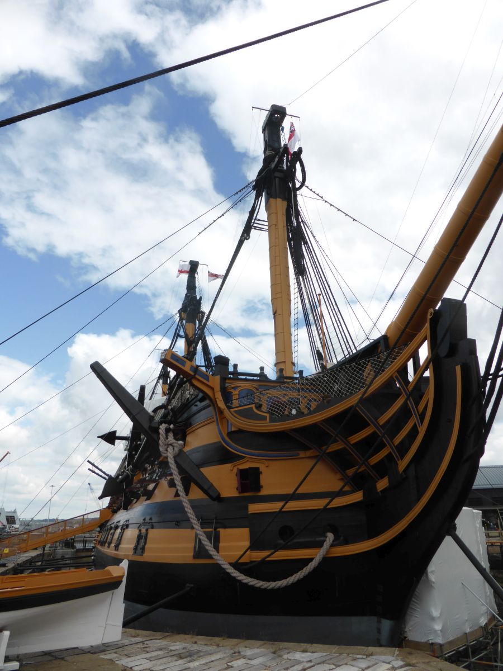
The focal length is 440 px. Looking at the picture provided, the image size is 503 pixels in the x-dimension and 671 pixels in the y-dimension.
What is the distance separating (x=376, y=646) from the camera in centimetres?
608

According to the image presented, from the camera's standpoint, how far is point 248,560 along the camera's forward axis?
22.6 ft

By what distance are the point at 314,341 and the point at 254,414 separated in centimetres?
618

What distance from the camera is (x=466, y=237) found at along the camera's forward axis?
5555 millimetres

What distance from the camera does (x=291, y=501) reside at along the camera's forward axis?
7023 millimetres

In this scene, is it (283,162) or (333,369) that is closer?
(333,369)

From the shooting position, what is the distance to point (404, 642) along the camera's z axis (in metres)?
6.27

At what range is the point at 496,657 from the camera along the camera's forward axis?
308 inches

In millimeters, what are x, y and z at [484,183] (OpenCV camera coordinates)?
(2735, -1783, 5223)

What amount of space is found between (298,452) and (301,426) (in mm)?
722

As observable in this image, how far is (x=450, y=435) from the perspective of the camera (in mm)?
5438

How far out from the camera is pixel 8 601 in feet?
14.3

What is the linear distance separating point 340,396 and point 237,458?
2.47 metres

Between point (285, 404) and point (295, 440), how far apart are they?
619 millimetres

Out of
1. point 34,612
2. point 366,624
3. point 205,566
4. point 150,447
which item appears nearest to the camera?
point 34,612

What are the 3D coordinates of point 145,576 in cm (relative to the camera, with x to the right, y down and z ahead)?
(-203, 460, 848)

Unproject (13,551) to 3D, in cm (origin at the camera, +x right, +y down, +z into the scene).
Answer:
(-1135, 1029, 2117)

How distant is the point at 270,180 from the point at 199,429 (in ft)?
25.5

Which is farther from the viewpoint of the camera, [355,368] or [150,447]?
[150,447]

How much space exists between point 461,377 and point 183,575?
5653mm

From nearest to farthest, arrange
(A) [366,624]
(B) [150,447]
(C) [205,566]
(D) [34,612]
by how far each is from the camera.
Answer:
(D) [34,612], (A) [366,624], (C) [205,566], (B) [150,447]

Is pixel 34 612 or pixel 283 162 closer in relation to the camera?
pixel 34 612

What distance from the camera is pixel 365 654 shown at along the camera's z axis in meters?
5.54
